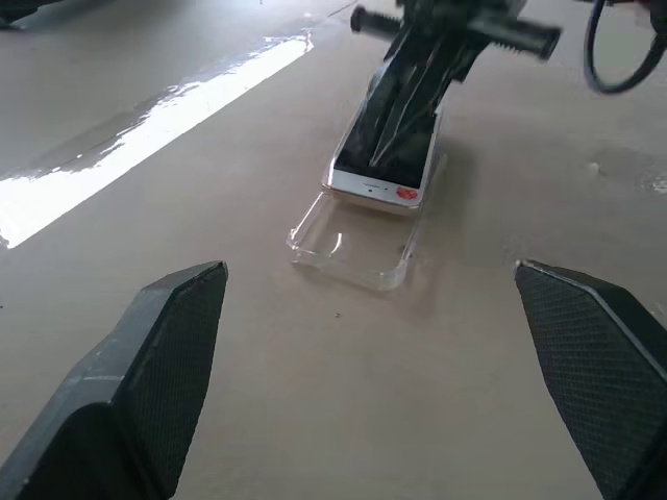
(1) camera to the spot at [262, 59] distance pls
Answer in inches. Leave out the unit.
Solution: 14.2
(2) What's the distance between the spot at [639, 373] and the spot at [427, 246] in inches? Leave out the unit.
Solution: 5.9
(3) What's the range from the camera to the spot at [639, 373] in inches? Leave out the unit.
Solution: 2.4
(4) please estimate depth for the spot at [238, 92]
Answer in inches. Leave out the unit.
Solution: 12.5
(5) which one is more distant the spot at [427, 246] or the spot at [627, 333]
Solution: spot at [427, 246]
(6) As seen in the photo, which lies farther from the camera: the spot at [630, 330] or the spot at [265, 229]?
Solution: spot at [265, 229]
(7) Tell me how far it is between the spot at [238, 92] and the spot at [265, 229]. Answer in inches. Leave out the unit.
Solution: 6.2
